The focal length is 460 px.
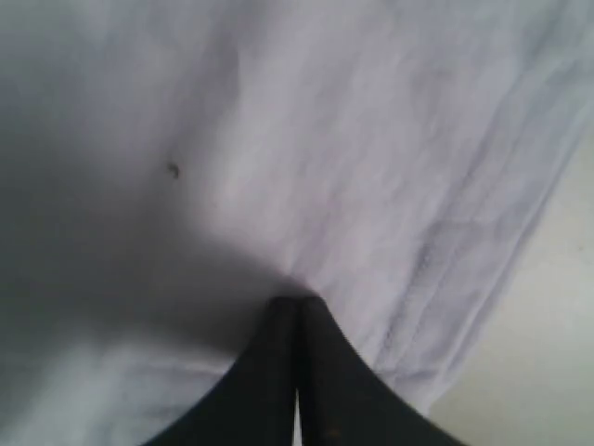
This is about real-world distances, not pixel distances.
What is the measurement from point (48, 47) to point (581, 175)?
13.2cm

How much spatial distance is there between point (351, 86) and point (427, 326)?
75 mm

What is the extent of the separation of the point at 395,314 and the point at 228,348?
0.158 feet

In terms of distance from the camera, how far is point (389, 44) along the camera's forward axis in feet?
0.333

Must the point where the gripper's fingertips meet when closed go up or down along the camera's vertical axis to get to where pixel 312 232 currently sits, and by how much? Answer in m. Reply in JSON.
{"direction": "up", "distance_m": 0.025}

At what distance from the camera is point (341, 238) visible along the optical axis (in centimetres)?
11.5

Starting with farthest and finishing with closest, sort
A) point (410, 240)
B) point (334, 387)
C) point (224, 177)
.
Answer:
point (410, 240) → point (224, 177) → point (334, 387)

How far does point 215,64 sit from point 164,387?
78 millimetres

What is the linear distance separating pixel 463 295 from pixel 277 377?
0.075 m

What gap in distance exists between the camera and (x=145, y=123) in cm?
9.0

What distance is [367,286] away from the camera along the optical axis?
0.404 ft

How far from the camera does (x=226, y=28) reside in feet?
0.289

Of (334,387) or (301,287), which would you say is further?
(301,287)

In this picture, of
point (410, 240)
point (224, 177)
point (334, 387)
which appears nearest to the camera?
point (334, 387)

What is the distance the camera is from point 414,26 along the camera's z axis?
0.102m

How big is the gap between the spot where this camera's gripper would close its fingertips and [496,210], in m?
0.063

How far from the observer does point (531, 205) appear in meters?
0.128

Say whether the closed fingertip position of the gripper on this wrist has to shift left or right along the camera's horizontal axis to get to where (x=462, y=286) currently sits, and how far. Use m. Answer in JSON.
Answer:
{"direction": "right", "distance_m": 0.049}

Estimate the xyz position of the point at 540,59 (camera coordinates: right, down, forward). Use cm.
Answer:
(6.0, -3.5, 11.3)

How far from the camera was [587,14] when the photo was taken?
0.362ft

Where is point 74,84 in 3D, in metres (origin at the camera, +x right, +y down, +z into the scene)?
(-0.040, -0.022, 0.084)

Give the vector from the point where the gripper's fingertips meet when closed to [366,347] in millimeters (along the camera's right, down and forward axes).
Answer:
(21, 9, 11)

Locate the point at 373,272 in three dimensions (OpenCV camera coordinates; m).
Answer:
(0.021, 0.018, 0.122)

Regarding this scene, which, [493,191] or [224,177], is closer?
[224,177]

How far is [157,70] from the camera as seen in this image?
0.087 meters

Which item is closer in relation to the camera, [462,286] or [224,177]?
[224,177]

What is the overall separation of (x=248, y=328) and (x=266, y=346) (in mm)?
26
